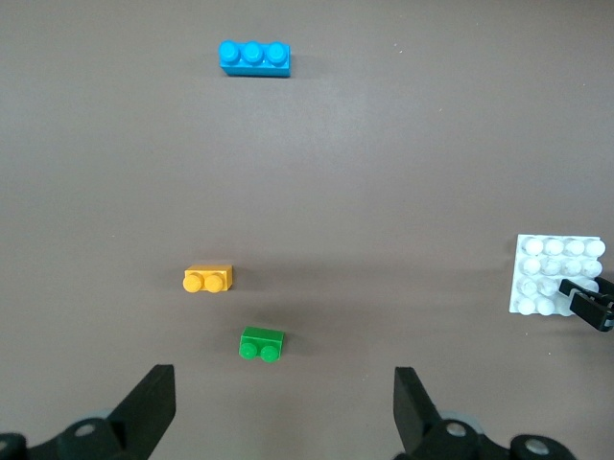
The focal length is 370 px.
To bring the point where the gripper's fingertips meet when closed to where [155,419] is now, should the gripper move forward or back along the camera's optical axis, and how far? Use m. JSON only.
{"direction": "back", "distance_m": 0.033}

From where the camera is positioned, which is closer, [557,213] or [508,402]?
[557,213]

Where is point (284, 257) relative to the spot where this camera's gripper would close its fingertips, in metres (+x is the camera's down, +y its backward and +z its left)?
(-0.026, -0.416, 0.029)

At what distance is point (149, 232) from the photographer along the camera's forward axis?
57.4 cm

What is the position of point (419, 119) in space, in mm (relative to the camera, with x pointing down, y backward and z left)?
(-170, -549, -163)

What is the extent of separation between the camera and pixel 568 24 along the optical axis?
52.9 centimetres

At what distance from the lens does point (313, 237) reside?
0.576m

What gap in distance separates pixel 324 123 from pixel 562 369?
55.9cm

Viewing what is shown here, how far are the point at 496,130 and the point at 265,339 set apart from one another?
1.532 feet

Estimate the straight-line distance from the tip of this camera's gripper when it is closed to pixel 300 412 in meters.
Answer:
0.514

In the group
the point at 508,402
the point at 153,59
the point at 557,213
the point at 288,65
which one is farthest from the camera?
the point at 508,402

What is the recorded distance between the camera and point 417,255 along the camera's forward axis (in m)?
0.581

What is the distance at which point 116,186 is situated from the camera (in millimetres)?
563

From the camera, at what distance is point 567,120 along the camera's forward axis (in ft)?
1.803

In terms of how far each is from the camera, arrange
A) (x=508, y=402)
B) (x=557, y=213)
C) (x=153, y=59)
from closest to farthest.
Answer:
1. (x=153, y=59)
2. (x=557, y=213)
3. (x=508, y=402)

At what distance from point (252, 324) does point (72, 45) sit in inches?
19.36

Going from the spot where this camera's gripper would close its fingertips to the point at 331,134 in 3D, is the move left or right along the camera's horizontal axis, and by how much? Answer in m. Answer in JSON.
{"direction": "right", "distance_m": 0.042}

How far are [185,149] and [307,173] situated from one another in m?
0.186

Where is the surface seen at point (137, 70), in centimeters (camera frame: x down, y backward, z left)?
(-23.9, -53.8, 25.1)

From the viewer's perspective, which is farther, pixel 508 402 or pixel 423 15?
pixel 508 402

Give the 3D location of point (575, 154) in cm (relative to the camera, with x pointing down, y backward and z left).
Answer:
(-12.0, -55.8, -40.2)

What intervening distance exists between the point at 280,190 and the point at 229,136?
109 mm

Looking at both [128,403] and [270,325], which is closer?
[128,403]

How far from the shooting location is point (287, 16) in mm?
527

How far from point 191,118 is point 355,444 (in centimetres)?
59.3

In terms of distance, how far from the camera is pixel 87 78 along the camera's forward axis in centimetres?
53.9

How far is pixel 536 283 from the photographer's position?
574mm
